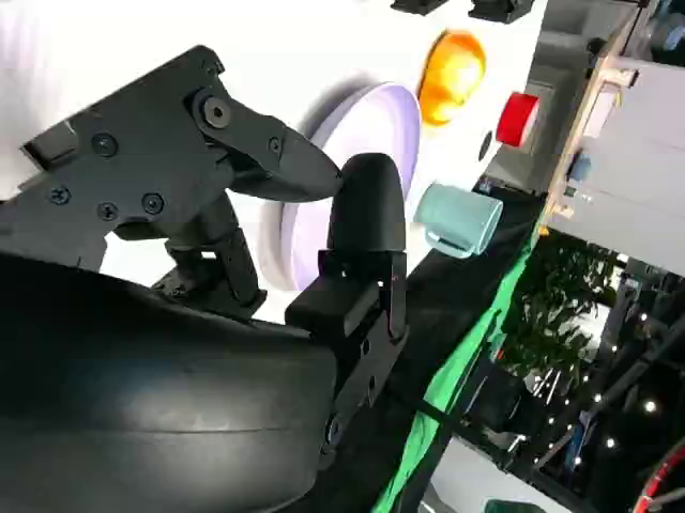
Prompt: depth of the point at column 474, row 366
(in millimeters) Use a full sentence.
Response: Along the camera's viewing axis, the point at column 474, row 366 is 1356 millimeters out.

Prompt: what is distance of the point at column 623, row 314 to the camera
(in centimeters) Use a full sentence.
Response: In camera coordinates, the point at column 623, row 314 has a depth of 503.7 centimeters.

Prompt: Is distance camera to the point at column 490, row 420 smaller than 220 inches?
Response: yep

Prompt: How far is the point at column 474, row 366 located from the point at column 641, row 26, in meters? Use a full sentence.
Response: The actual distance between the point at column 474, row 366 and the point at column 641, row 26 is close to 1.887 meters.

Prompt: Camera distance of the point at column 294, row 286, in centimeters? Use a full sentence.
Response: The depth of the point at column 294, row 286 is 32.7 centimeters.

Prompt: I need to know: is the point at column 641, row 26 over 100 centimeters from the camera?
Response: yep

